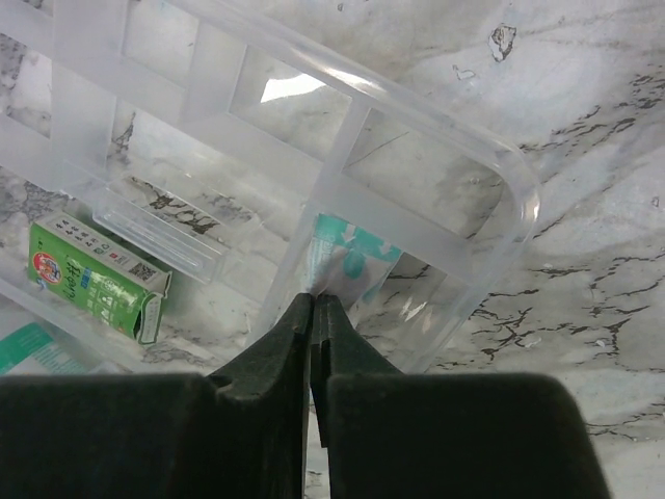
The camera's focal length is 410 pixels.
how long is the thing, the green packet at (75,262)
Options: 617 millimeters | 62 millimeters | 287 millimeters | 134 millimeters
62 millimeters
Find the true width of the green packet at (75,262).
Options: 9 millimeters | 21 millimeters | 14 millimeters | 32 millimeters
32 millimeters
how far away is the green packet at (75,262) from the camera in this shot
Options: 353 millimeters | 168 millimeters
168 millimeters
